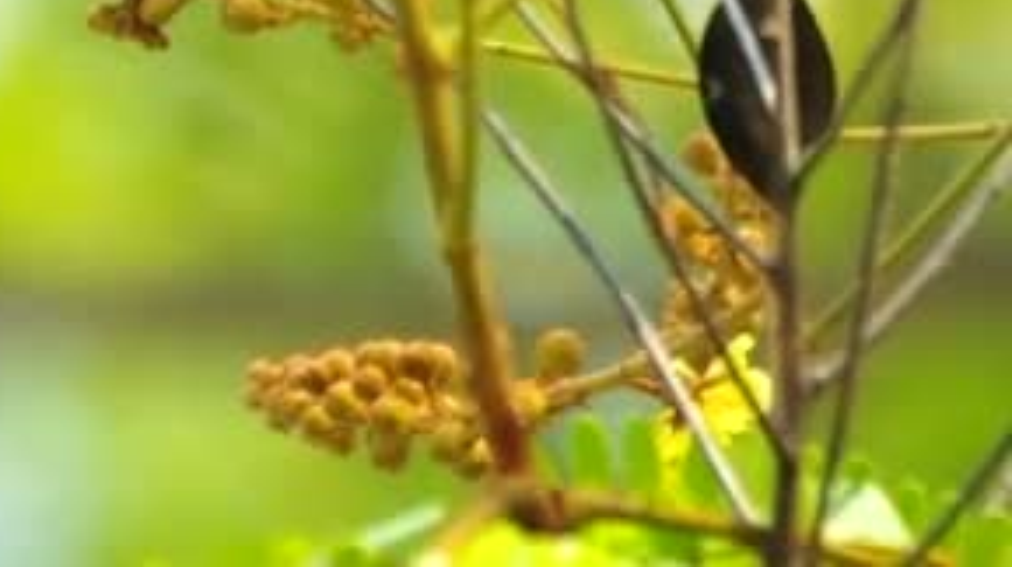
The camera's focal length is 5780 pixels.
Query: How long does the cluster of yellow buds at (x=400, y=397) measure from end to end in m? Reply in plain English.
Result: Estimated 0.059 m.
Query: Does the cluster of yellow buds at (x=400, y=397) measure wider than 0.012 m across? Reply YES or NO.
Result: YES
